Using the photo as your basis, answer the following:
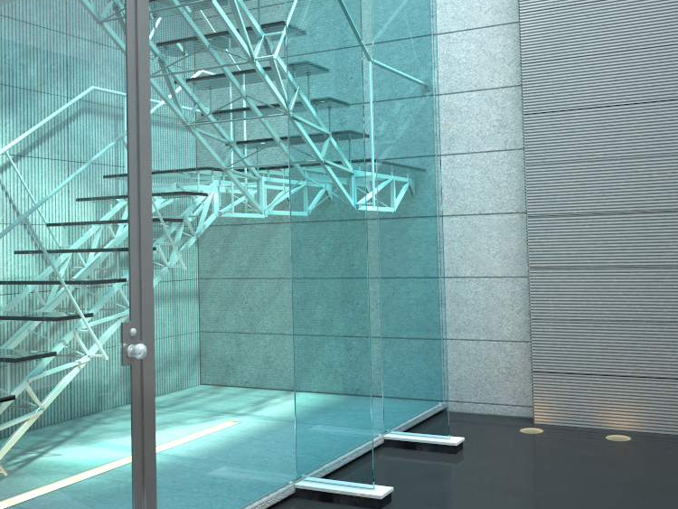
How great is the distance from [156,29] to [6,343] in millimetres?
1221

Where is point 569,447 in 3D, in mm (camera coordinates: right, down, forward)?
(1213, 1017, 4283)

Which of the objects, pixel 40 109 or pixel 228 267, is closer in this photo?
pixel 40 109

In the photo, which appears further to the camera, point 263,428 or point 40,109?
point 263,428

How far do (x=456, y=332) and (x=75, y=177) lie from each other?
328cm

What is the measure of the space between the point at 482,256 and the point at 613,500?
2.03 meters

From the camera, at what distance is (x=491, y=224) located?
16.8 ft

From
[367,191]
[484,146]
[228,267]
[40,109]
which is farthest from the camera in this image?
[484,146]

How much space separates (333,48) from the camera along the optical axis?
349 cm

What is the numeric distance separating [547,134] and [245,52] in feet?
7.22

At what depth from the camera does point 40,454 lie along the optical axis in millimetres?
2357

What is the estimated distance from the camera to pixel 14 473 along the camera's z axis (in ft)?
7.47

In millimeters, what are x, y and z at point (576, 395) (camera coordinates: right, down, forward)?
(1390, 823, 4740)

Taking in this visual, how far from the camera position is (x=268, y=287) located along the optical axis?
3.45 m

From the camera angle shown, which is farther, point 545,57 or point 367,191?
point 545,57

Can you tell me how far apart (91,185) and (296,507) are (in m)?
1.68

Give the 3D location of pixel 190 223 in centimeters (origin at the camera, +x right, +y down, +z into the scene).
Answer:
(-55, -11, 297)

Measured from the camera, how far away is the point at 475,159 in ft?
16.9

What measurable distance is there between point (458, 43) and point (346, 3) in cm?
192

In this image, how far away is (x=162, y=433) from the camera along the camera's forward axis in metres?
2.83

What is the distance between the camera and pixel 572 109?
4.71 m

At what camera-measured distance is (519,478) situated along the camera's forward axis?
3763 mm

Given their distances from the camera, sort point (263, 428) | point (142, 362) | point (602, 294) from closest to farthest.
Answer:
point (142, 362), point (263, 428), point (602, 294)
